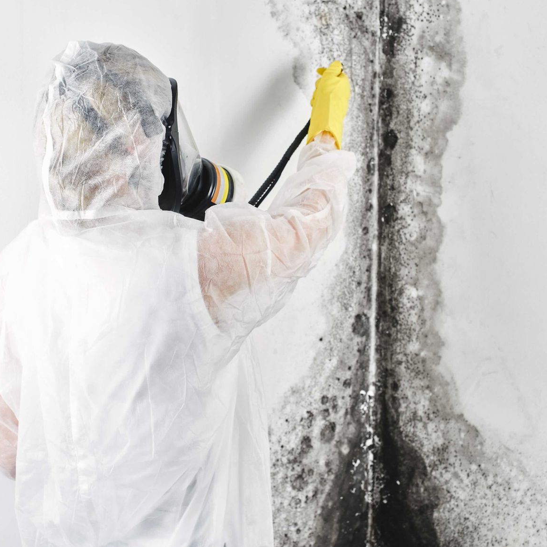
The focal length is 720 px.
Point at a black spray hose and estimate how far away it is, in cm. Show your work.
Location: (278, 169)
Opposite edges: (253, 205), (310, 120)
Span in the image = √((310 - 253)² + (205 - 120)²) = 102 px
Physical span ≈ 18.9 cm
Depth = focal length · physical span / span in the image = 720 · 18.9 / 102 = 133.4 cm
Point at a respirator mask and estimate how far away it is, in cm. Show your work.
Location: (203, 172)
Opposite edges: (160, 158), (274, 185)
Span in the image = √((274 - 160)² + (185 - 158)²) = 117 px
Physical span ≈ 18.6 cm
Depth = focal length · physical span / span in the image = 720 · 18.6 / 117 = 114.5 cm
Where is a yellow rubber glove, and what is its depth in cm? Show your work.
Location: (329, 102)
Opposite edges: (335, 61), (335, 147)
Span in the image = 147 - 61 = 86 px
Physical span ≈ 15.4 cm
Depth = focal length · physical span / span in the image = 720 · 15.4 / 86 = 128.9 cm
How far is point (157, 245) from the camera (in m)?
0.95
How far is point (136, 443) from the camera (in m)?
0.98
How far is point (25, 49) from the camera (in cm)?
120.8
